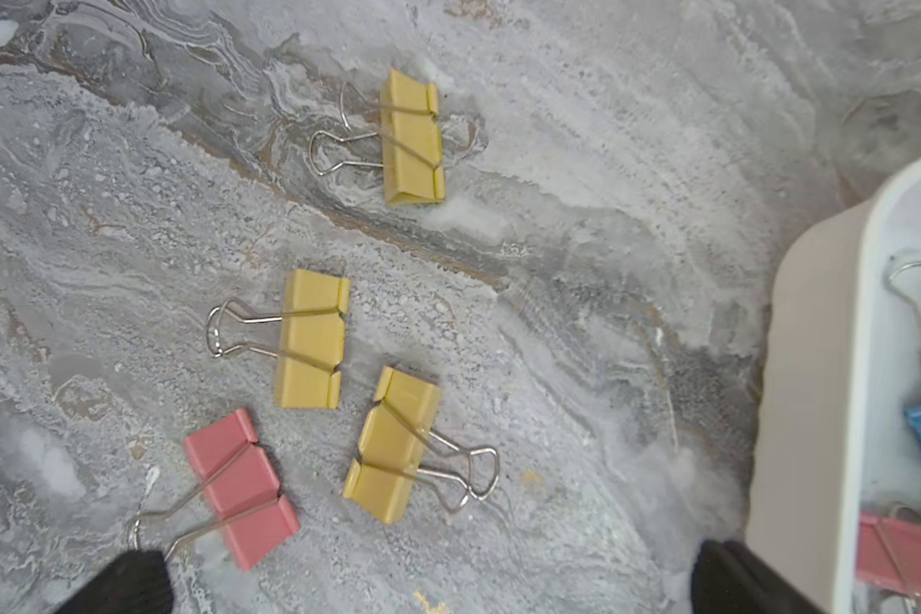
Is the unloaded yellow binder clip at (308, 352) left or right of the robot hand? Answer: Left for the unloaded yellow binder clip at (308, 352).
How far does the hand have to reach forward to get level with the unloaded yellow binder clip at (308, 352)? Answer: 115 mm forward.
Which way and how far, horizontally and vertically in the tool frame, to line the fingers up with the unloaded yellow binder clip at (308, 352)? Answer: It's 47 mm left and 44 mm down.
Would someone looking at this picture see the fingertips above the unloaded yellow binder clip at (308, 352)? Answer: No.
